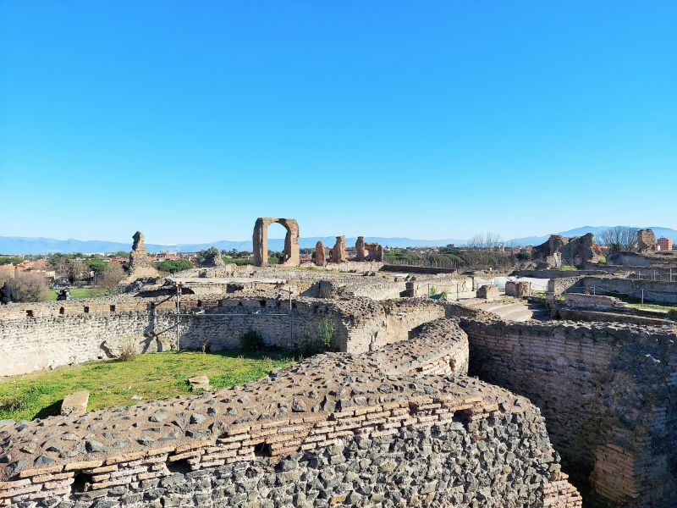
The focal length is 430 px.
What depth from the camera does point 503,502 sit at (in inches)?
206

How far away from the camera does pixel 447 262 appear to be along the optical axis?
196 ft

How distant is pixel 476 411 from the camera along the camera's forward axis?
5164mm

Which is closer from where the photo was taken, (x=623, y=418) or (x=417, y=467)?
(x=417, y=467)

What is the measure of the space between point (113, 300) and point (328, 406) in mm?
12736

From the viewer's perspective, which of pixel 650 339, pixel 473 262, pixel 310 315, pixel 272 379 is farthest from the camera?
pixel 473 262

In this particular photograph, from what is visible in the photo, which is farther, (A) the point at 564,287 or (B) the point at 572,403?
(A) the point at 564,287

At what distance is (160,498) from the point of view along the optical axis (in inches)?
148

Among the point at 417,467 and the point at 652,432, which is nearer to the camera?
the point at 417,467

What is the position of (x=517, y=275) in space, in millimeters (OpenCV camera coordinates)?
(12933, 1559, 31062)

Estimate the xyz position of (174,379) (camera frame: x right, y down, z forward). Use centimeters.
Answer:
(-408, 313, 1070)

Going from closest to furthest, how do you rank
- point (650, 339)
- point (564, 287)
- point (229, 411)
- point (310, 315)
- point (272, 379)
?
point (229, 411)
point (272, 379)
point (650, 339)
point (310, 315)
point (564, 287)

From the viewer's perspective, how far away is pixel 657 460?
632cm

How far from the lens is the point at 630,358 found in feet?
23.0

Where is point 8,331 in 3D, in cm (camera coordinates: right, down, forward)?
(-919, 215, 1196)

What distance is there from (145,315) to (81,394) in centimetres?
531

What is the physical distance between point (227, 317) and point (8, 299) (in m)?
16.6

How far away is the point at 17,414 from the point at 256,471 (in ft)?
23.7

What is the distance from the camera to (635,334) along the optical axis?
748 centimetres

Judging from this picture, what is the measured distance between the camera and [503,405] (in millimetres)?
5359

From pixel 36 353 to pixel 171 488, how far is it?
37.0 feet

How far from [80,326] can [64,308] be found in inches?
29.0

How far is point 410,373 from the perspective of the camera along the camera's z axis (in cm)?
673
